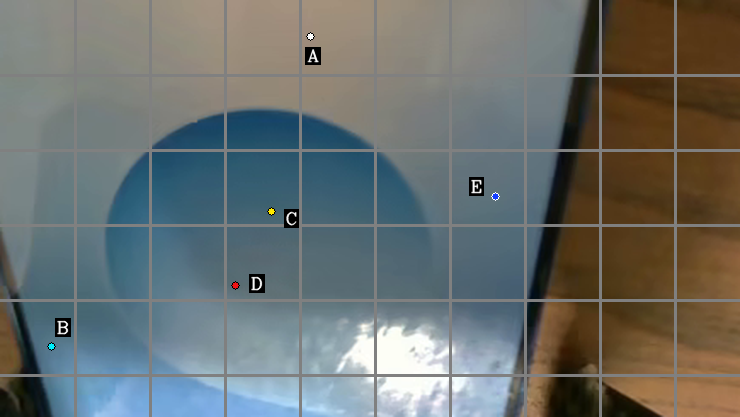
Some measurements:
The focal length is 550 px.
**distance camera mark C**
76 mm

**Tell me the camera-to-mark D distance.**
80 mm

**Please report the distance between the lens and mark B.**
83 mm

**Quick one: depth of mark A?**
67 mm

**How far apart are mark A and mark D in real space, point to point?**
37 mm

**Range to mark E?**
79 mm

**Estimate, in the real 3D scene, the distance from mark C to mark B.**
44 mm

